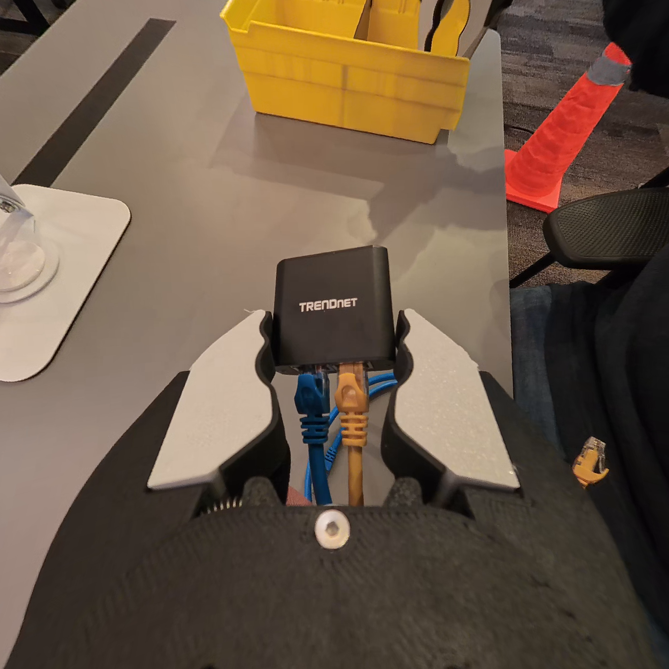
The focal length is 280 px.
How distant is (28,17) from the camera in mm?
1556

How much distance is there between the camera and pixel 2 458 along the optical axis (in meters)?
0.244

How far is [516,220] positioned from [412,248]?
4.121 ft

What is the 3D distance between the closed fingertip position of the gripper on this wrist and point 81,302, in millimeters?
307

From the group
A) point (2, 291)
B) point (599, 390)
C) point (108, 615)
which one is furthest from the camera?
point (2, 291)

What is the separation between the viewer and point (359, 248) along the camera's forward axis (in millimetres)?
123

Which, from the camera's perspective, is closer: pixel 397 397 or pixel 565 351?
pixel 397 397

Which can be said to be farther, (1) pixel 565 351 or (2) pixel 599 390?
(1) pixel 565 351

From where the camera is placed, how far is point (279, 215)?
1.138 ft

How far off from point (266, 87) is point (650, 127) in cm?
230.4

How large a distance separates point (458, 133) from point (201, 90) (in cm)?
39.0

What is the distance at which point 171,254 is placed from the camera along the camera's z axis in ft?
1.057

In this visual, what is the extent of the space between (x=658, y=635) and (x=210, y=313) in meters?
0.449

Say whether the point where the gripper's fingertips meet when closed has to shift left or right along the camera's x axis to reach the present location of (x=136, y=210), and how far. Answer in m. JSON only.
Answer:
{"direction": "left", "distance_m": 0.242}

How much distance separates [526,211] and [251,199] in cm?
141.7

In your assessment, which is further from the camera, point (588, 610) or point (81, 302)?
point (81, 302)

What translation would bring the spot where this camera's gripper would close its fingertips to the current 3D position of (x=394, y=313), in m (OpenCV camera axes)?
(0.064, -0.012, 0.161)

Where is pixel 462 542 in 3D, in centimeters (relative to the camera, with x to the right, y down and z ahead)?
(2.2, 3.5, 4.7)

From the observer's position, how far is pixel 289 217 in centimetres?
34.6

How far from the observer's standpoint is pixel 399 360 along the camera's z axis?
0.101m

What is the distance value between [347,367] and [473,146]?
447mm

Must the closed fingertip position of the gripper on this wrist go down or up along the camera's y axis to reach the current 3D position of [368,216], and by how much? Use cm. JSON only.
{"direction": "up", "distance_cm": 13.8}

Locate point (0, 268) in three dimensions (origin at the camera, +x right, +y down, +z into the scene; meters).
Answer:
(-0.354, -0.070, 0.297)

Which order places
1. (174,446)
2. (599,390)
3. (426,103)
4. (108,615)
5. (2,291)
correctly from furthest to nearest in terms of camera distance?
(426,103), (2,291), (599,390), (174,446), (108,615)

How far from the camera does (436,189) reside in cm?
36.9

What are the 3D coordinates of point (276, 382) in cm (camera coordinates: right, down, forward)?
(-5.7, 4.7, 27.5)

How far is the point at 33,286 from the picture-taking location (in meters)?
0.293
